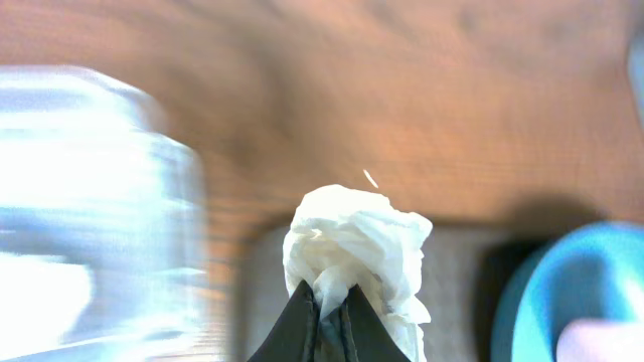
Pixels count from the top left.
Can you tell how far the spot at pixel <317, 60> is from the camera in mm? No need to be exact. Format: JSON
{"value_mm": 280}

depth of the spot at pixel <462, 164>
I need it in mm. No need to be exact. Format: JSON
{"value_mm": 285}

Is the camera more than 120 mm away from the spot at pixel <97, 223>? Format: JSON
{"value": true}

Along the viewing direction, how far away is the spot at pixel <6, 182> in mm? No need to be exact. Format: JSON
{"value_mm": 210}

Report the depth value at the spot at pixel <130, 305>. I need it in mm. No need to be exact. Format: JSON
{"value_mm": 207}

Work out how far the spot at pixel <486, 268> is from the camera's viewpoint. I need it in mm. No need to be exact. Format: JSON
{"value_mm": 264}

Please report the distance between the lens and the spot at pixel <603, 298>. I need it in mm. No need to be exact. Format: JSON
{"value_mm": 275}

Distance between the spot at pixel <130, 305> and the spot at pixel <6, 182> please
I need it in mm. No need to be exact. Format: JSON
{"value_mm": 114}

